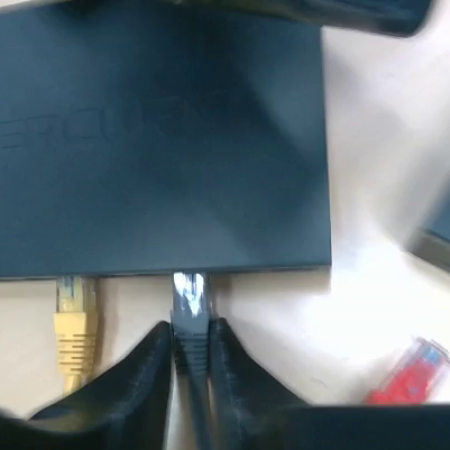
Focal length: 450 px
(1) Suppose the image is cut down the middle and the two halves trade places. Would the yellow plug at (75, 320) then sit in the left-hand half?
Solution: no
(2) If the image is read out row by row starting from the top, is the dark plug at (191, 300) reached after the loose red plug at (409, 376)?
Solution: no
(3) Counting items across the picture from one side, which side, right or left, should you count from for the dark plug at (191, 300) to be counted after the loose red plug at (409, 376)?
Solution: right
(4) In a photo editor, should I drag the dark plug at (191, 300) right or left to bring it horizontally closer to the dark switch?
Solution: left
(5) Which side should I shove the yellow plug at (75, 320) from, right or left, so it slides out of the frame across the closer side edge?
Solution: right
(6) If a detector's box slid from the dark switch onto the loose red plug at (409, 376) by mistake, did it slide right or left?
Solution: right
